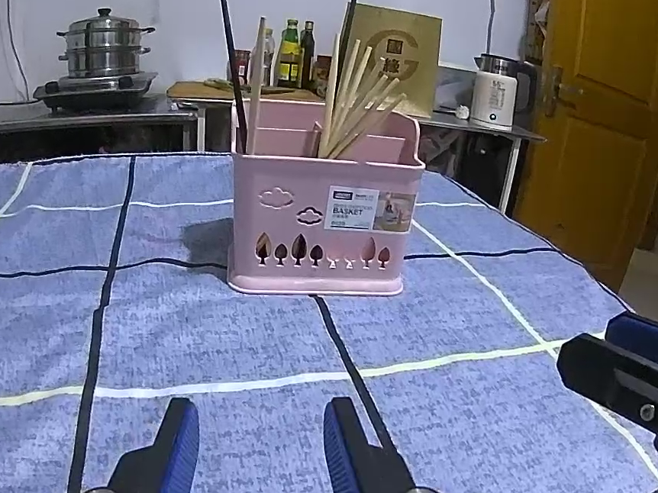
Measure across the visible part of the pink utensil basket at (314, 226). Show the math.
Real size ≈ 13.7 cm
Edge pixels: (234, 195), (414, 200)
Size in the image = √((414 - 234)² + (200 - 195)²) = 180 px
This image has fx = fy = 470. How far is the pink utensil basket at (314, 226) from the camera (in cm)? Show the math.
Distance from the camera = focal length × real size / size in the image = 470 × 13.7 / 180 = 35.8 cm
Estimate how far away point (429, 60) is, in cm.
117.8
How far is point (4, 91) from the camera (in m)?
1.352
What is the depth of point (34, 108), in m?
1.270
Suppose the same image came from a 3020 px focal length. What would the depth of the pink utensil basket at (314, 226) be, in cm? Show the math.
Distance from the camera = focal length × real size / size in the image = 3020 × 13.7 / 180 = 229.9 cm
